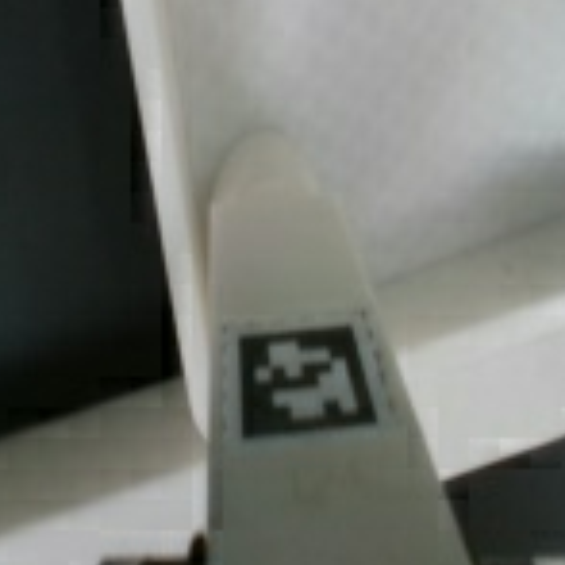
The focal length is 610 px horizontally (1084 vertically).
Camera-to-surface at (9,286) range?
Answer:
18.0 cm
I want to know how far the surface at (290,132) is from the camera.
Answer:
17.5 cm
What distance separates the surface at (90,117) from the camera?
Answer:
17.0 cm
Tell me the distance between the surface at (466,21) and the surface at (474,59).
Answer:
0.7 cm
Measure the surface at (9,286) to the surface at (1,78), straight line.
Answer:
3.5 cm
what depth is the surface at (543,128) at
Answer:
18.3 cm
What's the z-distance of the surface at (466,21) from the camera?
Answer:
17.3 cm
